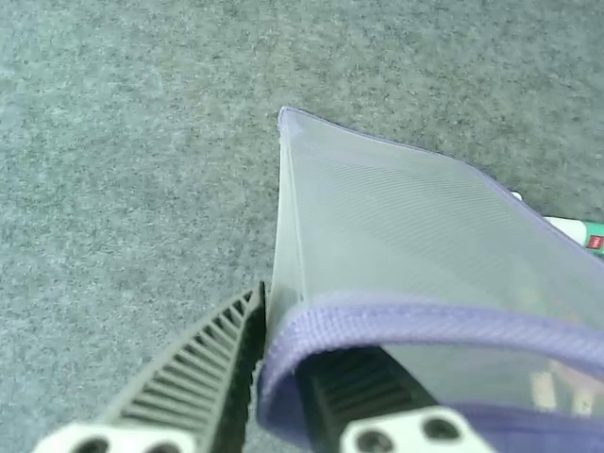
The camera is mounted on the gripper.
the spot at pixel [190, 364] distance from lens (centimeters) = 10
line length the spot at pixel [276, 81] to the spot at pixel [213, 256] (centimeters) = 13
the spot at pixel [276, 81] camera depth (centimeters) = 29
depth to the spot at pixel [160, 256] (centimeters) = 27
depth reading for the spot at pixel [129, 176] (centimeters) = 28
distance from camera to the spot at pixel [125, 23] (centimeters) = 30
